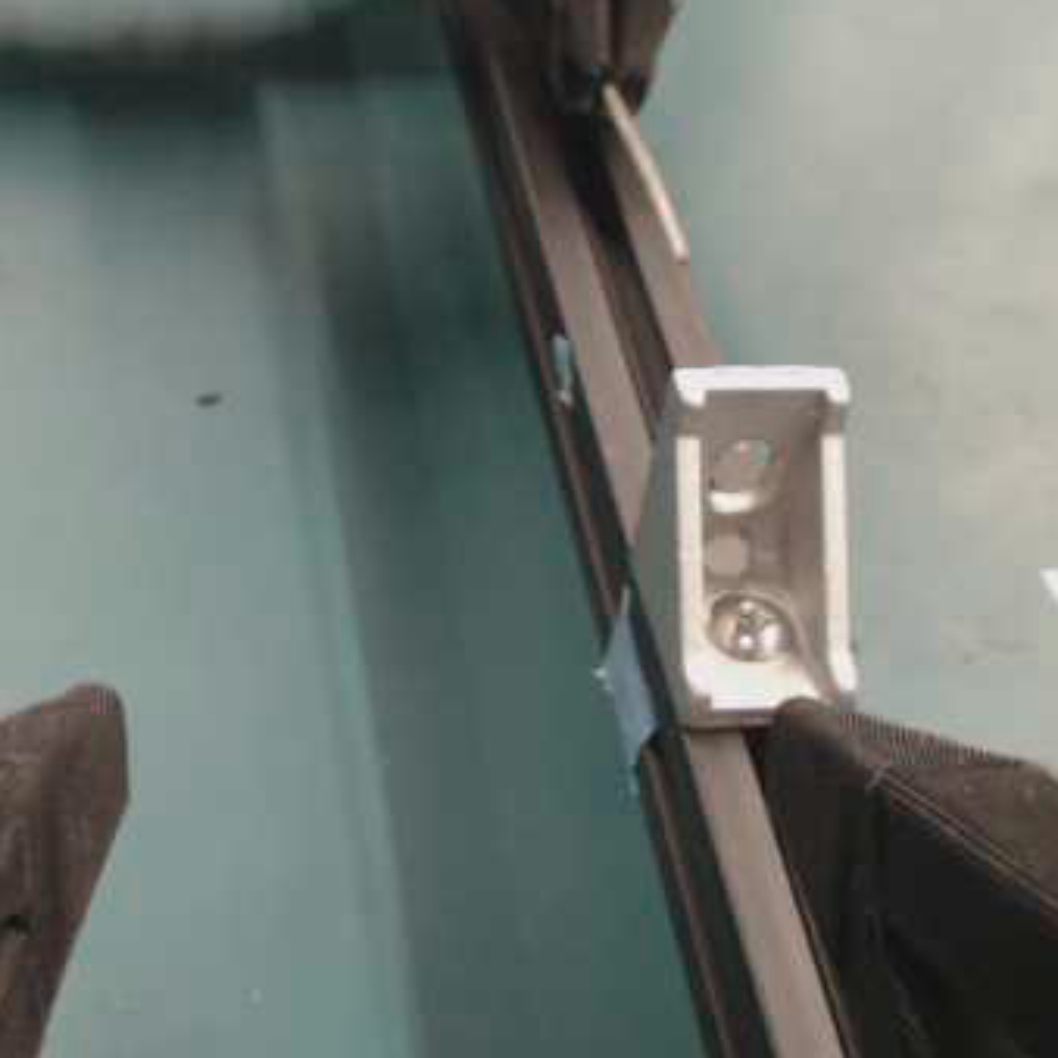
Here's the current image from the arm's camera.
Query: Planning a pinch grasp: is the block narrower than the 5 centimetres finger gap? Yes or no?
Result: Yes
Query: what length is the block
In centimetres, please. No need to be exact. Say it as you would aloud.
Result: Four centimetres
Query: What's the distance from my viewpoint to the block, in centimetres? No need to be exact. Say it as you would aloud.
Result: Twenty-three centimetres
